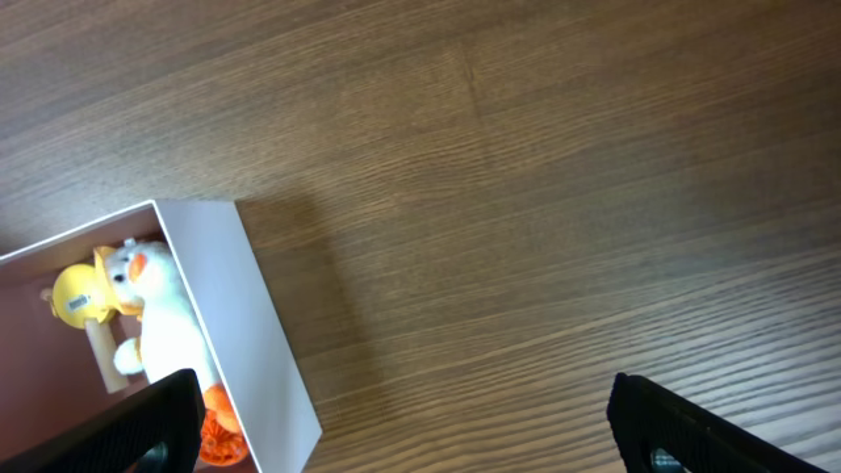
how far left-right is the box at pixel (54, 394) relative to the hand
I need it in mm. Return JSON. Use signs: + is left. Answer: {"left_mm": 286}
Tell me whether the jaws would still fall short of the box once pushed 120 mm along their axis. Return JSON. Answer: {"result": true}
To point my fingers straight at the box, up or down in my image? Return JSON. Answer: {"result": "down"}
